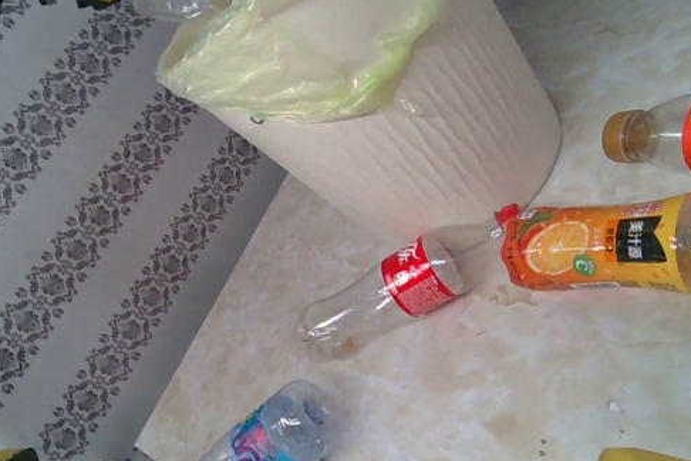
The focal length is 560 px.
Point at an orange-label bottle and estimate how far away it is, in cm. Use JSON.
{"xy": [568, 248], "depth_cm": 38.3}
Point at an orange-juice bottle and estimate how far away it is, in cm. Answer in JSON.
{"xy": [686, 244], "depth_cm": 32.4}
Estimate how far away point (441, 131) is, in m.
0.439
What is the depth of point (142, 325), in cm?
86.2
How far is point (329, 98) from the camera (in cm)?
40.2
